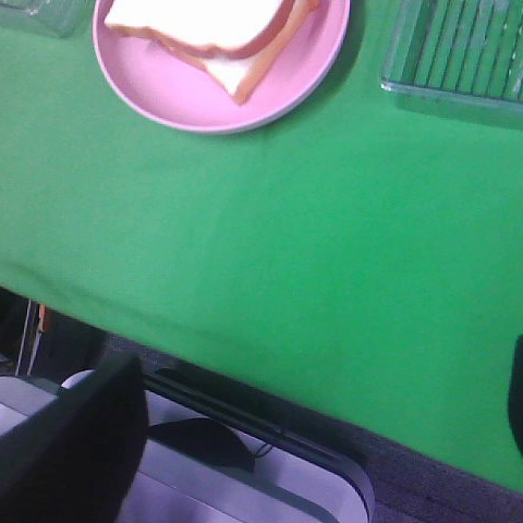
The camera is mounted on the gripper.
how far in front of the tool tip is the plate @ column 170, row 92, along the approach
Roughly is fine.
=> Looks like 0.36 m.
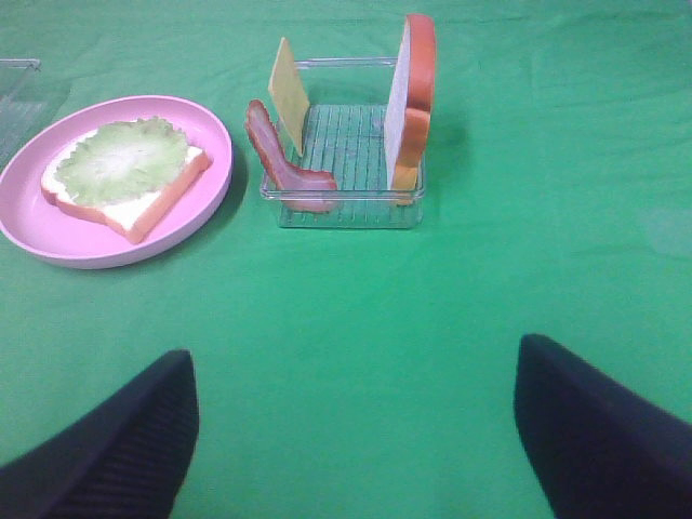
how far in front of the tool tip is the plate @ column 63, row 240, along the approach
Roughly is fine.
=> Looks like 0.34 m.
